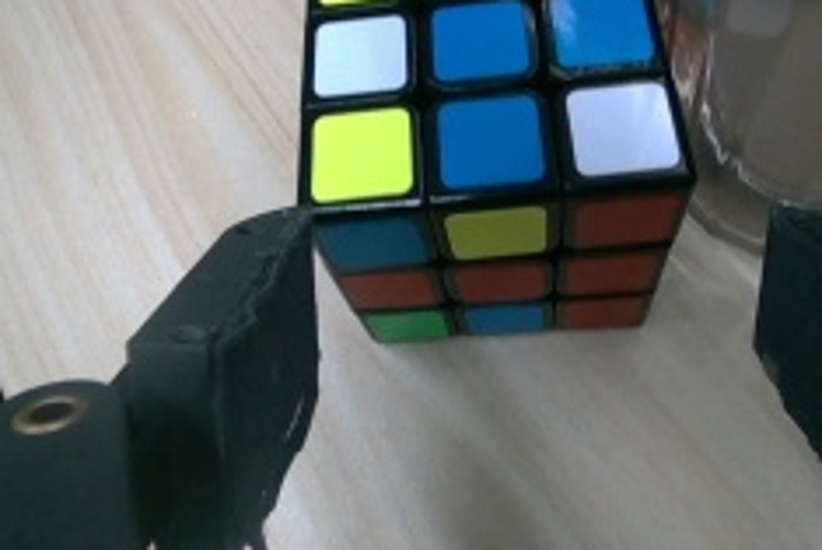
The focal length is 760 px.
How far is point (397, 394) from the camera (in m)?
0.150
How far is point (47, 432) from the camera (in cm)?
6.2
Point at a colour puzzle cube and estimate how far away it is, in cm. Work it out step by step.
Location: (494, 180)
Edges: (304, 146), (676, 109)
Apparent size = sqrt((676 - 304)^2 + (146 - 109)^2) = 374 px
Real size: about 5.4 cm
Depth = focal length * real size / apparent size = 760 * 5.4 / 374 = 11.0 cm
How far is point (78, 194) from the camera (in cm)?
18.0
